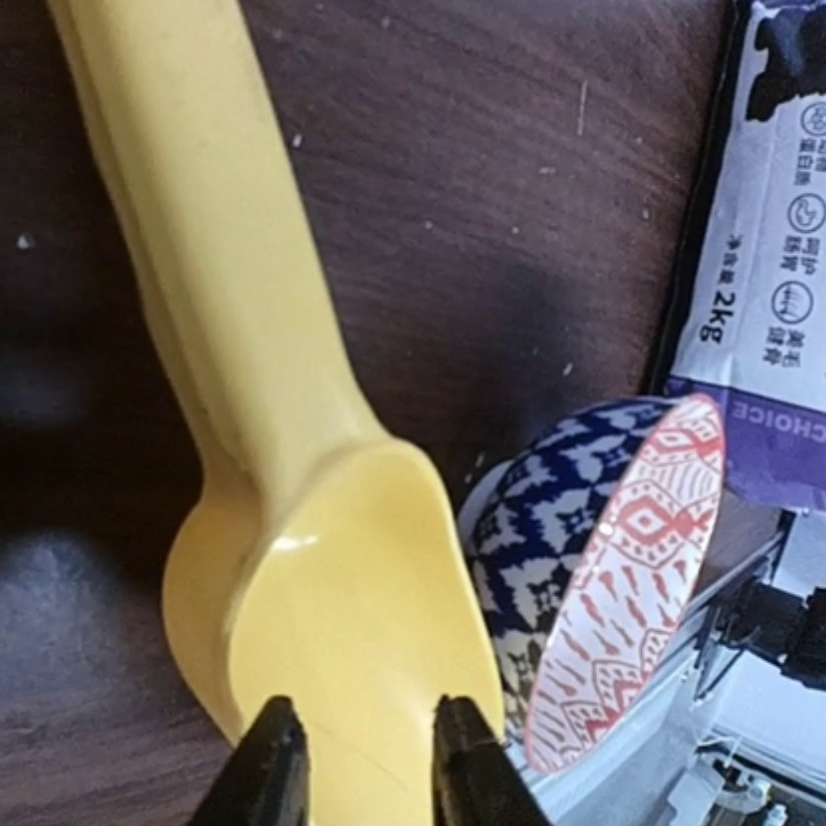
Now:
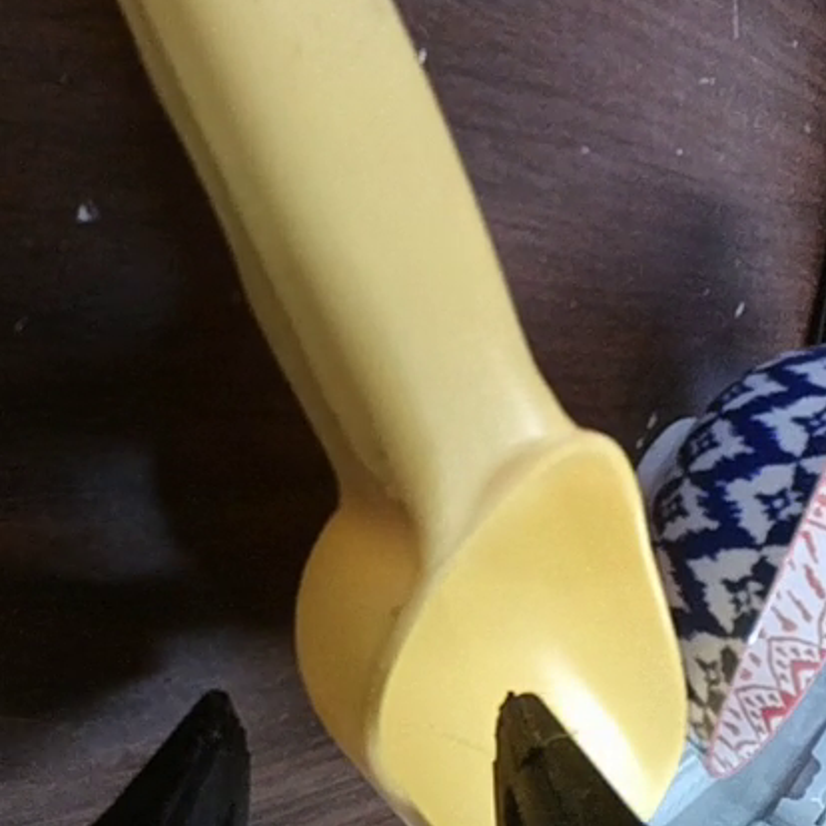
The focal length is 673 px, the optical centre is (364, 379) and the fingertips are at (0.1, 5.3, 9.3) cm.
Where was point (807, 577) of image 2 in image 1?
[628, 607]
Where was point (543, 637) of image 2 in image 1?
[363, 606]
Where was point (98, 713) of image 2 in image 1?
out of view
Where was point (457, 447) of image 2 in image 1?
[293, 436]
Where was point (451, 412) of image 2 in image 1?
[290, 412]
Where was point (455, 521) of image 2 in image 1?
[289, 492]
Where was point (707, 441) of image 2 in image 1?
[520, 472]
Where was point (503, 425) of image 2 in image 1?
[329, 424]
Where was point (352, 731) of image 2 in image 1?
[206, 670]
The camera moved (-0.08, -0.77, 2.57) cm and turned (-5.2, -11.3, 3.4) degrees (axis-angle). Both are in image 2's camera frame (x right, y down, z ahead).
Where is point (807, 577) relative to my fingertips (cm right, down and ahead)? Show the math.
Match in image 1: (628, 607)
Lens distortion: too large to triangulate
Depth ≈ 17.7 cm
Right of the camera ≈ 14.1 cm
Down from the camera ≈ 6.3 cm
Offset = (right, down, depth) - fingertips = (14.1, 6.3, 17.7) - (0.1, 5.3, 9.3) = (14.0, 1.0, 8.4) cm
Would the fingertips close on that exact spot? no
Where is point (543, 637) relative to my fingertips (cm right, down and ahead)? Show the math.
Match in image 1: (363, 606)
Lens distortion: too large to triangulate
Depth ≈ 10.7 cm
Right of the camera ≈ 3.1 cm
Down from the camera ≈ 4.4 cm
Offset = (right, down, depth) - fingertips = (3.1, 4.4, 10.7) - (0.1, 5.3, 9.3) = (3.0, -0.9, 1.4) cm
Would the fingertips close on that exact spot? no
